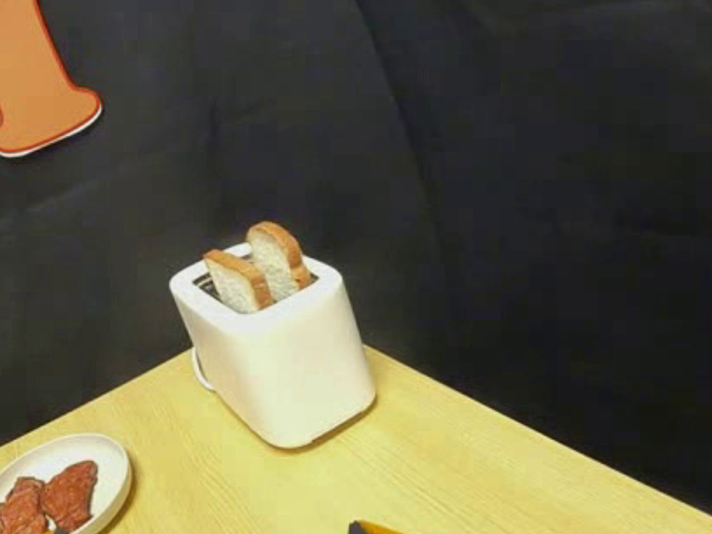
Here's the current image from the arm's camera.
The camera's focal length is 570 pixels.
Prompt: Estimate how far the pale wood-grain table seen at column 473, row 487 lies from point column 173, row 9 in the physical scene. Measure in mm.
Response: 776 mm

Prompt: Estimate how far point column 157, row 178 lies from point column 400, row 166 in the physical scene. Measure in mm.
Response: 403 mm

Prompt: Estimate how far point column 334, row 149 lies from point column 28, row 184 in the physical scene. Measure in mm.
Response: 464 mm

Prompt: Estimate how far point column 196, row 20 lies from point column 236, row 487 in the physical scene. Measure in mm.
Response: 708 mm

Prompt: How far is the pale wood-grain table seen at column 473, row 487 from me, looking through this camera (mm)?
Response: 397 mm

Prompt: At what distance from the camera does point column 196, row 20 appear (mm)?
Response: 733 mm

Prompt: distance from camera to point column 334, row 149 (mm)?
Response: 872 mm

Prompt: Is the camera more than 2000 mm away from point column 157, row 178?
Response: no

